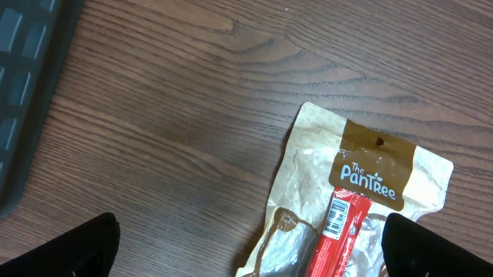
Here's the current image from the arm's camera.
Suppose the snack pouch gets flicked horizontally so it crosses the whole picture before leaving. Does it go left or right? Return JSON.
Answer: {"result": "left"}
If a scanner read this picture from top to bottom, which of the barcode or the snack pouch would get scanned first? Return JSON.
Answer: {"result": "the snack pouch"}
